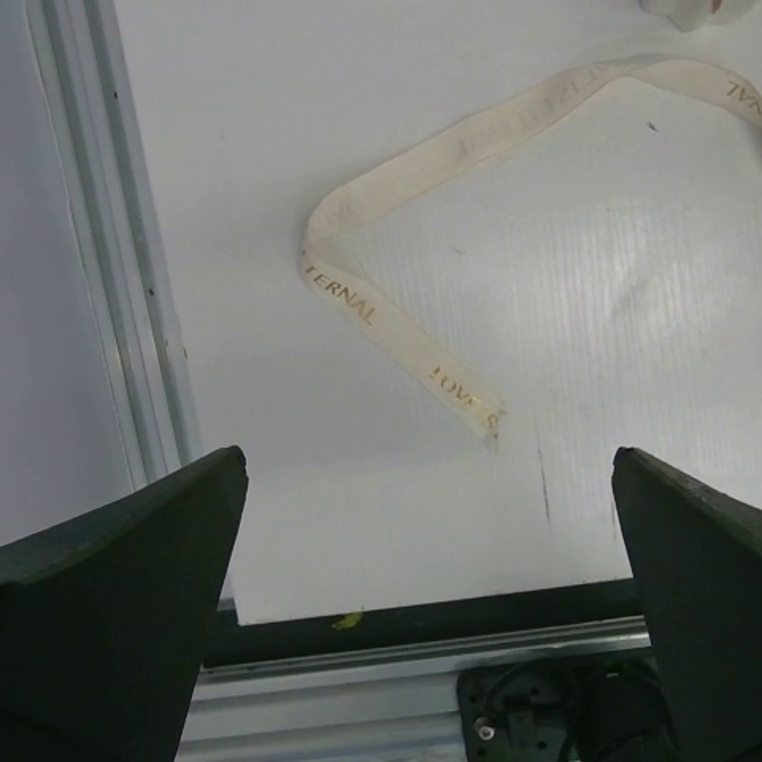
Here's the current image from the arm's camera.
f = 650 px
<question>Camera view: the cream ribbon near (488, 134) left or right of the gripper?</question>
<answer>Right.</answer>
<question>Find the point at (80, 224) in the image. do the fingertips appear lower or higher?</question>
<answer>Lower.</answer>
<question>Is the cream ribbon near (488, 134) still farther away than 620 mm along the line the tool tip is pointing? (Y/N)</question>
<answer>N.</answer>
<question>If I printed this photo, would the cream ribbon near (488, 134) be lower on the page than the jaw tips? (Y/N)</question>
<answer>N.</answer>
